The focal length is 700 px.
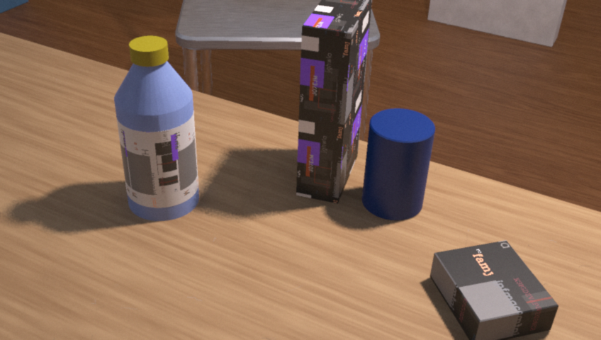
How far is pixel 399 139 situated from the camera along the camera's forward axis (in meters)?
0.582

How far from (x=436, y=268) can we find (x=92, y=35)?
7.334 feet

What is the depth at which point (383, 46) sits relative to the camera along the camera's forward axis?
99.95 inches

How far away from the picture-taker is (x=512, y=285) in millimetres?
525

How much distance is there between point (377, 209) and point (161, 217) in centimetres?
19.3

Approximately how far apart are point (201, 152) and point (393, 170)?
0.701 ft

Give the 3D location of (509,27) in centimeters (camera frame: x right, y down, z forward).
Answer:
(78.4, -53.5, 260.9)

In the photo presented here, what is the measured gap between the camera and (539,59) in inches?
97.87

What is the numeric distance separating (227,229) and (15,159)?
0.241m

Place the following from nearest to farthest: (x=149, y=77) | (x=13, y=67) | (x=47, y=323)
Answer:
1. (x=47, y=323)
2. (x=149, y=77)
3. (x=13, y=67)

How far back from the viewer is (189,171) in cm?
60.7

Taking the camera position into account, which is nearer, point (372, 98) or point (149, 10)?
point (372, 98)

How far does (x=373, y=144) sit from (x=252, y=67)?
181.0 centimetres

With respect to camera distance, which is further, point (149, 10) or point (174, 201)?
point (149, 10)

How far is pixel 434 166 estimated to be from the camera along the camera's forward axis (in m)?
0.702

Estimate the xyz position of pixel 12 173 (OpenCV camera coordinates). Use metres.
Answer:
(-0.277, 0.004, 0.670)

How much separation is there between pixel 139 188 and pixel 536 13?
7.403ft

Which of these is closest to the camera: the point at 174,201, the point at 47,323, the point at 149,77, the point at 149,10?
the point at 47,323

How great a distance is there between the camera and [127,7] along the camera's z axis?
2.766 meters

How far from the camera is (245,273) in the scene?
56.6 cm

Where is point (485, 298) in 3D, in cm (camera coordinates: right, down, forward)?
(13.6, 9.5, 51.3)

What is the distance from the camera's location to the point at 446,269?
538mm

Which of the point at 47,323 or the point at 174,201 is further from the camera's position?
the point at 174,201
